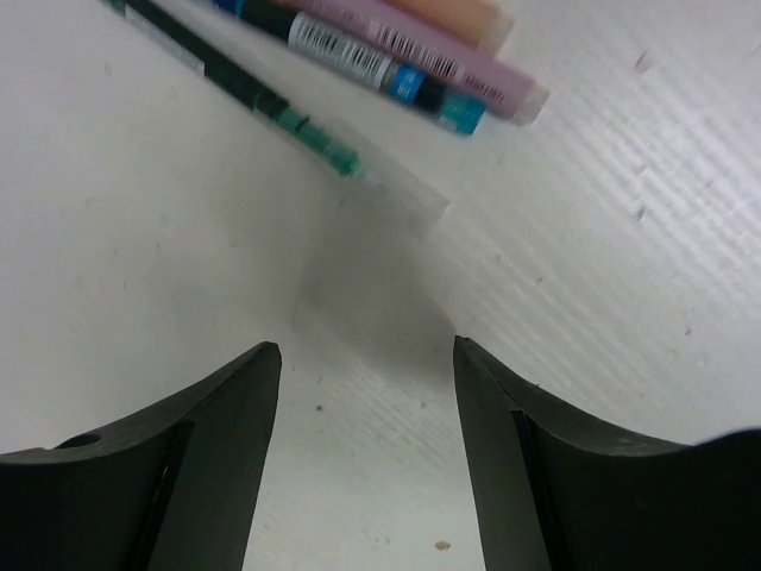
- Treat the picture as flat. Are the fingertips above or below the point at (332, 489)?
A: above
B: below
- A
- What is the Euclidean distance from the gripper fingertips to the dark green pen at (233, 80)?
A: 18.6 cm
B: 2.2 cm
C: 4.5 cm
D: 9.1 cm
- D
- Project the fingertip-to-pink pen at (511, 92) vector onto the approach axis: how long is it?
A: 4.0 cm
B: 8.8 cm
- A
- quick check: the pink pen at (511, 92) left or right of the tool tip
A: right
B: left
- A
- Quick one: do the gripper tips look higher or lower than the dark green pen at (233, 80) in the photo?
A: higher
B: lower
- B
